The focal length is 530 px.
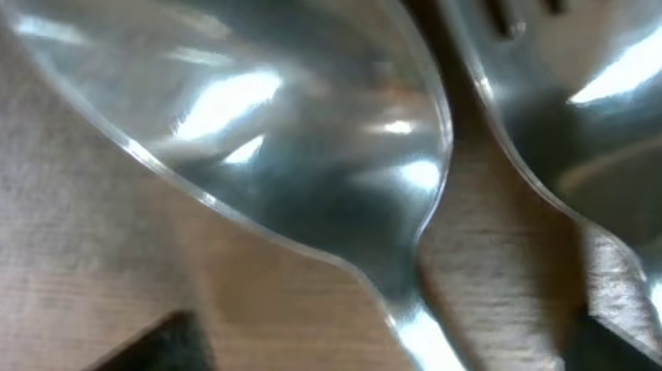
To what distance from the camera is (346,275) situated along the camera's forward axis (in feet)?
0.31

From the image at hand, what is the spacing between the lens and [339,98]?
0.250 ft

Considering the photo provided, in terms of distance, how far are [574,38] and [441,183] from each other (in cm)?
2.9

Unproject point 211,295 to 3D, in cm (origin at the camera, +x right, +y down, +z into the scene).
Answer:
(-2.2, 2.0, 10.4)

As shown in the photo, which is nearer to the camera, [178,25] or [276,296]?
[178,25]

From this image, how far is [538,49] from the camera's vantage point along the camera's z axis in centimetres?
6.8

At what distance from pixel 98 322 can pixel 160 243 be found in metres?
0.03

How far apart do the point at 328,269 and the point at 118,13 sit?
53 mm

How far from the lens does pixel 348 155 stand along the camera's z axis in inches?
3.19

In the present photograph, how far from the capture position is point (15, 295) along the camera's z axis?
0.368 ft

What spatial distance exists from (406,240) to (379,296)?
0.55 inches

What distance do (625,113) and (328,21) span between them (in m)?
0.04

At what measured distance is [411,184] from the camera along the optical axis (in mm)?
82

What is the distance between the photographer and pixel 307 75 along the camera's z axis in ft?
0.25

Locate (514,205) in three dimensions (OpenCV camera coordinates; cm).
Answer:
(2.9, 0.3, 8.2)

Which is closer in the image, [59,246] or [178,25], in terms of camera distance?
[178,25]

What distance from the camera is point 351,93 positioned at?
76 mm

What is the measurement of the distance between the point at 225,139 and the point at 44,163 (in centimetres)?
3.4

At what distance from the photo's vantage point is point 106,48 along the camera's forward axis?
0.257 ft

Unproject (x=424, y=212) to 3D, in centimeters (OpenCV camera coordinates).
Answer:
(1.5, 0.4, 8.4)

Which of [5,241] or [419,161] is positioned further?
[5,241]
